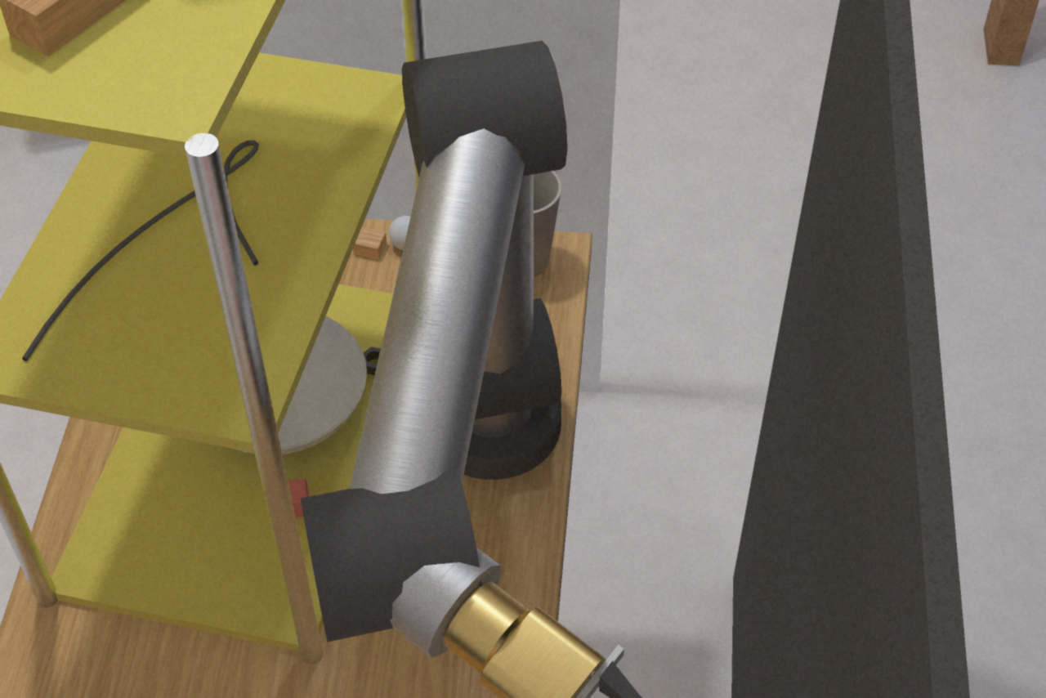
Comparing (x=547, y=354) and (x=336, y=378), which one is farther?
(x=336, y=378)

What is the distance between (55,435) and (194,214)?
1.257 m

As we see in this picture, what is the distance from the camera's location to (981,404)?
2.562m

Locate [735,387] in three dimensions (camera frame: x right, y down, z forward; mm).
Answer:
(337, 61, 2585)

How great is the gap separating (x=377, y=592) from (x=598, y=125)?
3.685 feet

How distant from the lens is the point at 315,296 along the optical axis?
1326 mm

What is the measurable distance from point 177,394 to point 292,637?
1.053 feet

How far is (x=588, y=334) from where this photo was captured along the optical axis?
247.2cm

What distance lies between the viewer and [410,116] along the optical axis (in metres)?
1.323

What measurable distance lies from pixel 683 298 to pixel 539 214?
1.052 m

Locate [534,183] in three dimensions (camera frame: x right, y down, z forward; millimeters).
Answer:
(13, -176, 1740)

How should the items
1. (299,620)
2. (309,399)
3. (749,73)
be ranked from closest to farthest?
1. (299,620)
2. (309,399)
3. (749,73)

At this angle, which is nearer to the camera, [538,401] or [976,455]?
[538,401]

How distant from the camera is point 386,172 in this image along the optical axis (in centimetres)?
224.0

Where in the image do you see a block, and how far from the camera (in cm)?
(370, 243), 177.8 cm

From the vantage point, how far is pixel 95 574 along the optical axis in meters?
1.525

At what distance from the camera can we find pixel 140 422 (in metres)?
1.249

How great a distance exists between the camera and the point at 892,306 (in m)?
1.115
